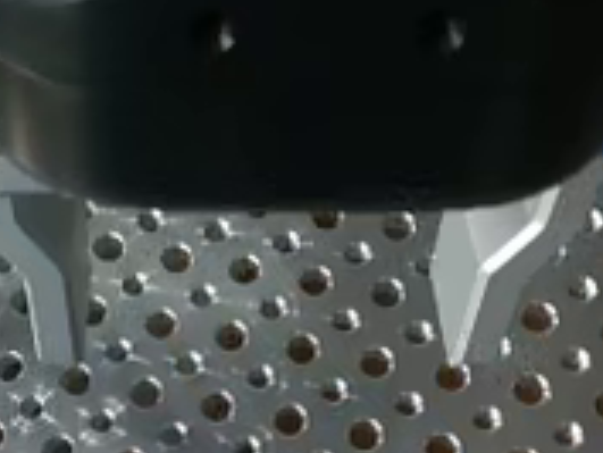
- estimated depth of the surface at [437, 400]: 277 mm
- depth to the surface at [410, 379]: 279 mm
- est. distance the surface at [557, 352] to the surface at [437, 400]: 34 mm
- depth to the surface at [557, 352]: 281 mm
